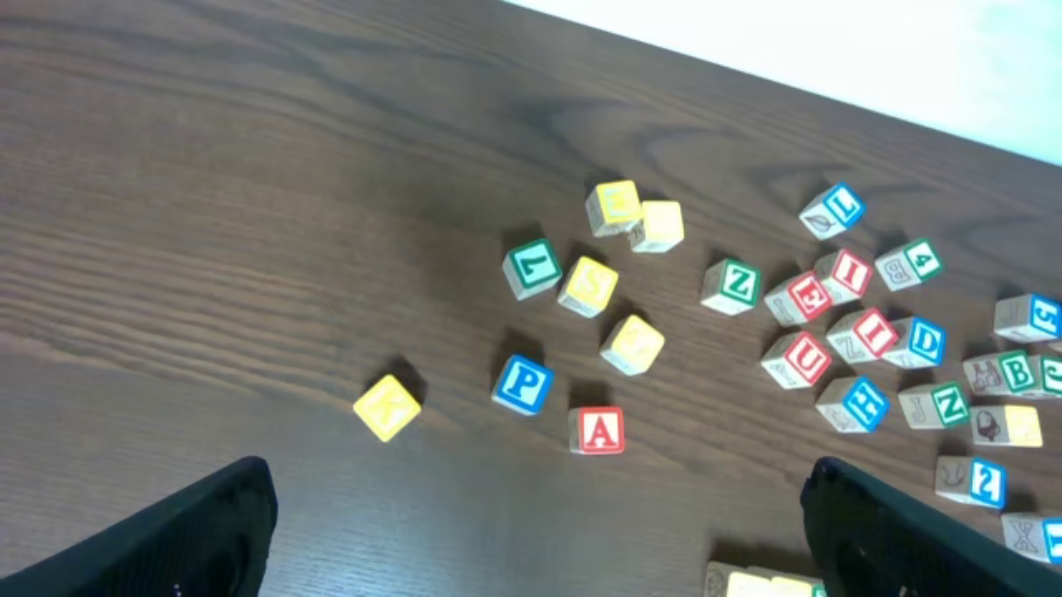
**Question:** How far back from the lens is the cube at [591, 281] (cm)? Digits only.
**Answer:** 37.5

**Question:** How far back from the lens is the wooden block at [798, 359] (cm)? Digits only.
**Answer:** 39.1

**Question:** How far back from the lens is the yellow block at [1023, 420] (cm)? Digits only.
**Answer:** 41.4

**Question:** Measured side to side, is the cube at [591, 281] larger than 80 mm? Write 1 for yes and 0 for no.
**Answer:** 0

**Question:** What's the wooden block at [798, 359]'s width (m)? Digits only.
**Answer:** 0.039

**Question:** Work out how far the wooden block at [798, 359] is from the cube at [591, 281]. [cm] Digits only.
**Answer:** 16.4

